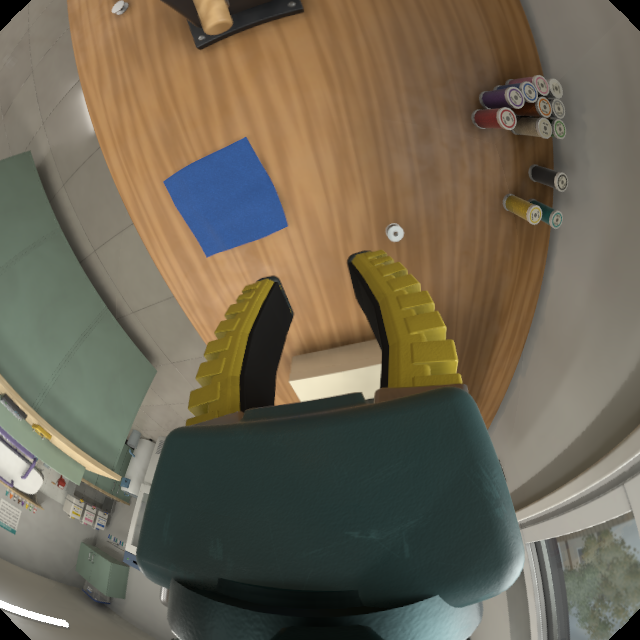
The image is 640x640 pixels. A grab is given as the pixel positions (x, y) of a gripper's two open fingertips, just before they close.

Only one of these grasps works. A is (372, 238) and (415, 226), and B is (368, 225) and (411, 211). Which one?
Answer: A

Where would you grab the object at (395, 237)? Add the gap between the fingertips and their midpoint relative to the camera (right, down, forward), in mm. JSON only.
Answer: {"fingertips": [[380, 241], [406, 221]], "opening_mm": 41, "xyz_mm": [89, -107, 294]}

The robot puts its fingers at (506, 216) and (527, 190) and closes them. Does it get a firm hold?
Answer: Yes

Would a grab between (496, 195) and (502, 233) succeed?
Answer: No

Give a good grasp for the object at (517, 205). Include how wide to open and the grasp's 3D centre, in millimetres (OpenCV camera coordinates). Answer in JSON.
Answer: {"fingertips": [[514, 223], [525, 191]], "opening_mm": 46, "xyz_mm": [253, -142, 238]}

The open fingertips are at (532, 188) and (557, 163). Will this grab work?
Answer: Yes

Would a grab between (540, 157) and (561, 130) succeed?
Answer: No

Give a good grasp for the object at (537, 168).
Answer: [[543, 192], [548, 159]]

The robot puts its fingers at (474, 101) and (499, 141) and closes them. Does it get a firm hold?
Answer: Yes

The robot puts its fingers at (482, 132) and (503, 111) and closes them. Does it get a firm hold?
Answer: No

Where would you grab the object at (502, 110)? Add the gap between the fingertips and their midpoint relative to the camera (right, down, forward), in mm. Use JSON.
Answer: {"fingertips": [[471, 98], [507, 140]], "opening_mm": 65, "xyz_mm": [186, -218, 179]}

